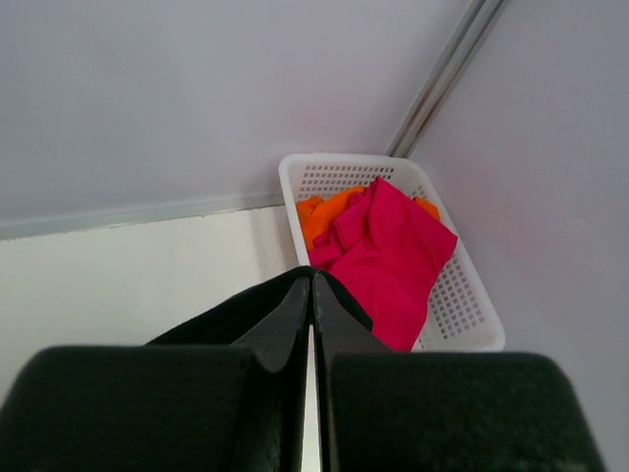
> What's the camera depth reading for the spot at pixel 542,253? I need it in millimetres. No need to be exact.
485 millimeters
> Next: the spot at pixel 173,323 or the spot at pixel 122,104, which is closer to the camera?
the spot at pixel 122,104
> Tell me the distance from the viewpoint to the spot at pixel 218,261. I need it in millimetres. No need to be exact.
572 millimeters
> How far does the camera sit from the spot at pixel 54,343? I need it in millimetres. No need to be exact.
455 millimeters
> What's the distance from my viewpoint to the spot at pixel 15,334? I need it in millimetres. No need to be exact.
449 millimeters
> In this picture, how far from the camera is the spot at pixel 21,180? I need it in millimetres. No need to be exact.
470 millimeters
